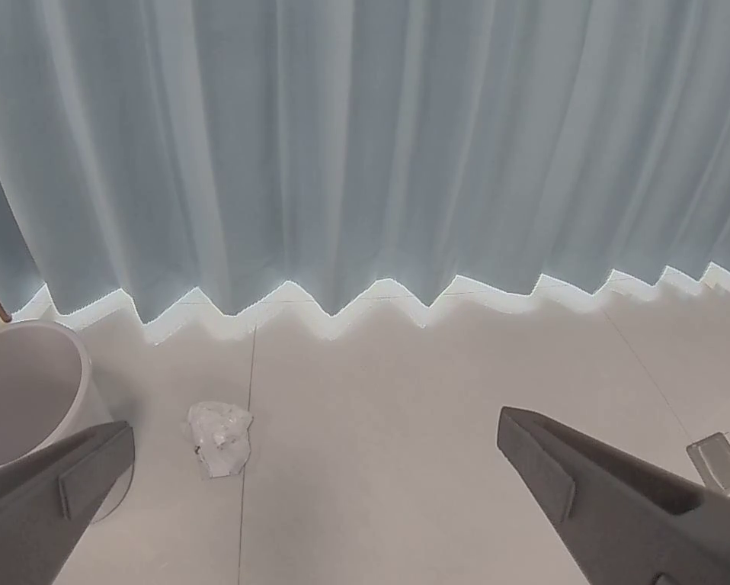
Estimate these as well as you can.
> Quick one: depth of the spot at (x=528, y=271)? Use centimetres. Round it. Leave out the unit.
80
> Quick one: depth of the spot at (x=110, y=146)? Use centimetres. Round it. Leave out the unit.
50
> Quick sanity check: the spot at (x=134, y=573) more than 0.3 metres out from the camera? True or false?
True.
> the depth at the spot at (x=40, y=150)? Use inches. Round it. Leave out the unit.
20
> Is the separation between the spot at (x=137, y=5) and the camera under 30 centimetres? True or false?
False.
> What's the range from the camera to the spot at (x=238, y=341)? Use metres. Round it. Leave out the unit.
0.74
